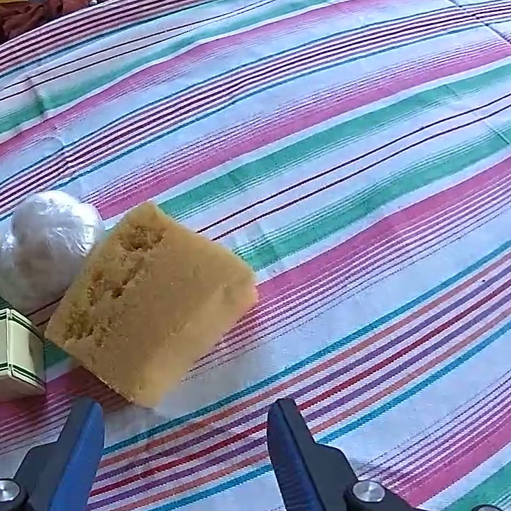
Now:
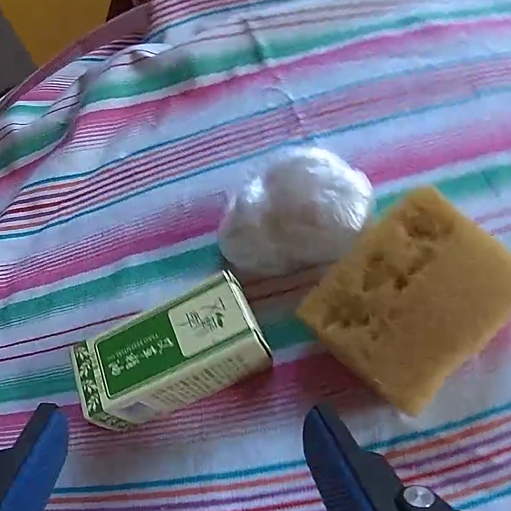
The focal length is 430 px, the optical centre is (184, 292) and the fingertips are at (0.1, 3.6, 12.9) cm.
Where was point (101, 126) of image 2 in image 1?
out of view
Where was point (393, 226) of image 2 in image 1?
[112, 245]
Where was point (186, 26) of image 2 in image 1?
out of view
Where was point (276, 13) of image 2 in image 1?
[58, 64]
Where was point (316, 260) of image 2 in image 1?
[64, 287]
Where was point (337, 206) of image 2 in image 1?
[64, 239]
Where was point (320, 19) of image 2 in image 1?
[97, 62]
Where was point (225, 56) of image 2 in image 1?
[12, 114]
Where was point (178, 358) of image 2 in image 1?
out of view
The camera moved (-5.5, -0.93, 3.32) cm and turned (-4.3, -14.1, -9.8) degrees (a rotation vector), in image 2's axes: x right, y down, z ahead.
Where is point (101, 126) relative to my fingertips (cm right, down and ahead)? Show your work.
Same point in image 1: out of view, so can't triangulate
Depth ≈ 25.1 cm
Right of the camera ≈ -5.2 cm
Down from the camera ≈ -10.4 cm
Offset = (right, down, depth) − fingertips = (-5.2, -10.4, 25.1) − (0.1, 3.6, 12.9) = (-5.3, -14.0, 12.2) cm
Would closing now pinch that exact spot? no
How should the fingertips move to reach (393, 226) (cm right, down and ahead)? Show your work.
Same point in image 1: (112, 245)
Lens distortion: too large to triangulate
Depth ≈ 13.6 cm
Right of the camera ≈ 7.3 cm
Down from the camera ≈ -2.3 cm
Offset = (right, down, depth) − fingertips = (7.3, -2.3, 13.6) − (0.1, 3.6, 12.9) = (7.2, -5.9, 0.7) cm
Would closing now pinch that exact spot? no
